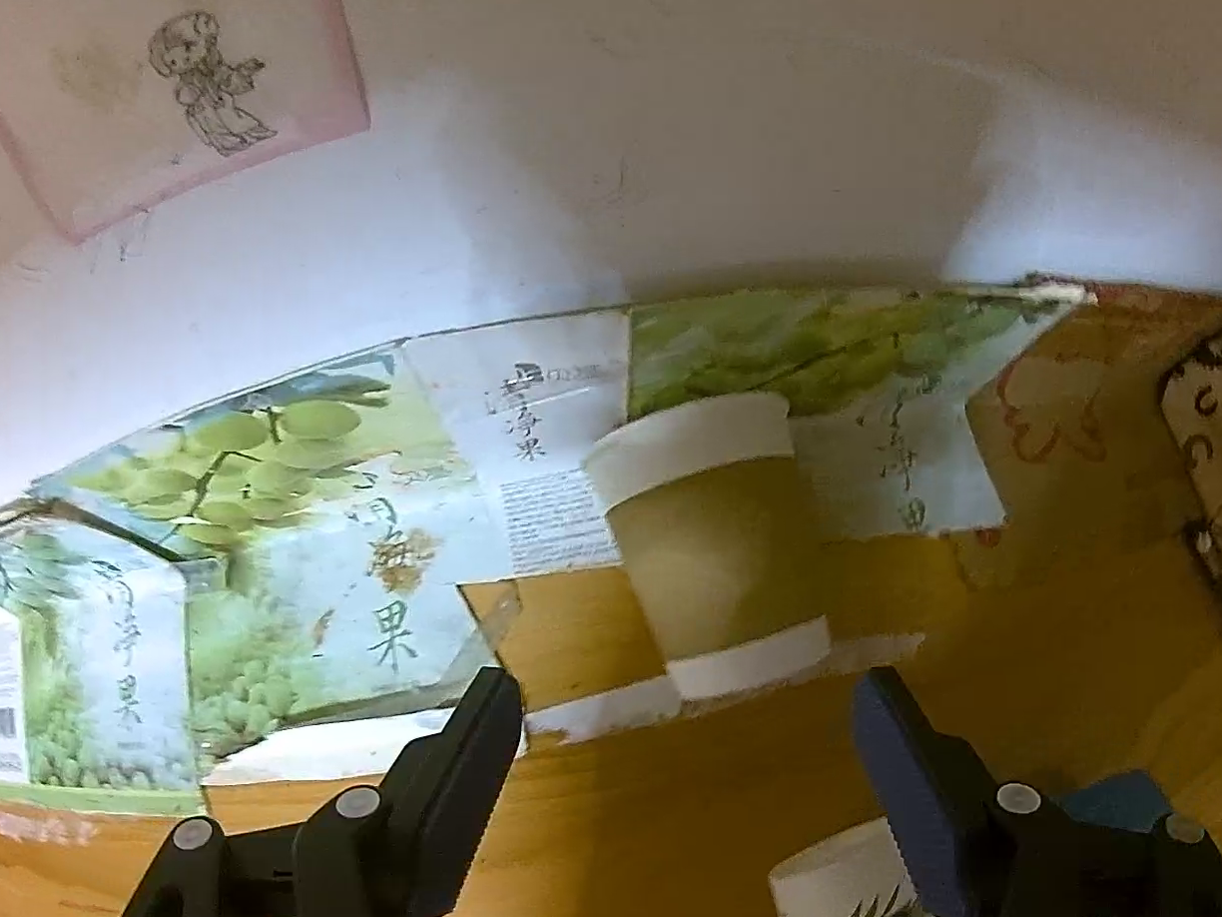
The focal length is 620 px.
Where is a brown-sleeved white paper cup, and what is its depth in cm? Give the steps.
Location: (705, 494)
Opposite edges: (678, 406), (753, 687)
Span in pixels = √((753 − 678)² + (687 − 406)²) = 291 px
Actual span ≈ 8.6 cm
Depth = focal length × actual span ÷ span in pixels = 620 × 8.6 ÷ 291 = 18.3 cm
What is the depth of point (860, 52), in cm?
8.8
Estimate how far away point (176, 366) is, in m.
0.112
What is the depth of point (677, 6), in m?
0.074
